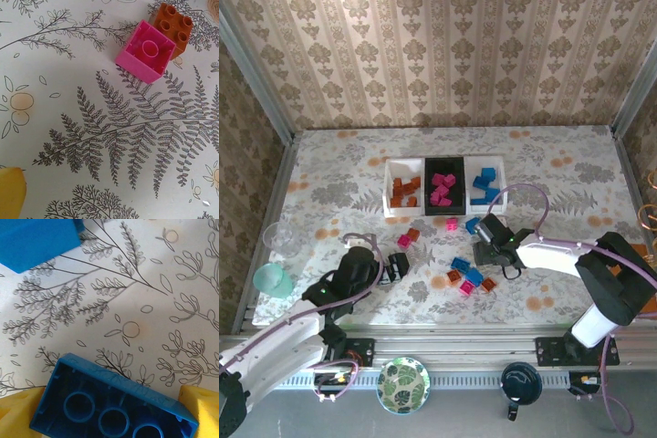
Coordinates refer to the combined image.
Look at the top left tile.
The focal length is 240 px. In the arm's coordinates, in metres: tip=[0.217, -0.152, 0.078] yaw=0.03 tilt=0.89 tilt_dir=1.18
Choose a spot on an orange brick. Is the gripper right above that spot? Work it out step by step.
Orange brick: pixel (175, 26)
Going straight down, the gripper lands at: (95, 176)
Gap right in the image ~ 0.051 m
Gap up in the image ~ 0.111 m
Image right, in the arm's axes = (cos(yaw), sin(yaw)) = (cos(0.03), sin(0.03)) = (1.000, 0.030)
Image up, in the arm's axes = (-sin(yaw), cos(yaw)) = (-0.030, 1.000)
Move = gap right * image right + gap up * image up = 0.051 * (1.000, 0.030) + 0.111 * (-0.030, 1.000) = (0.048, 0.113) m
New position = tip + move = (0.217, -0.152) + (0.048, 0.113) = (0.265, -0.039) m
Distance to move = sqrt(0.048**2 + 0.113**2) = 0.123 m
Lined up (within 0.02 m)? 0.123 >= 0.02, so no
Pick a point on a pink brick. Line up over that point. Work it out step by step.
Pink brick: pixel (146, 52)
Going straight down, the gripper lands at: (95, 176)
Gap right in the image ~ 0.027 m
Gap up in the image ~ 0.083 m
Image right, in the arm's axes = (cos(yaw), sin(yaw)) = (cos(0.03), sin(0.03)) = (1.000, 0.030)
Image up, in the arm's axes = (-sin(yaw), cos(yaw)) = (-0.030, 1.000)
Move = gap right * image right + gap up * image up = 0.027 * (1.000, 0.030) + 0.083 * (-0.030, 1.000) = (0.025, 0.084) m
New position = tip + move = (0.217, -0.152) + (0.025, 0.084) = (0.242, -0.068) m
Distance to move = sqrt(0.025**2 + 0.084**2) = 0.088 m
Already lined up (within 0.02 m)? 0.088 >= 0.02, so no
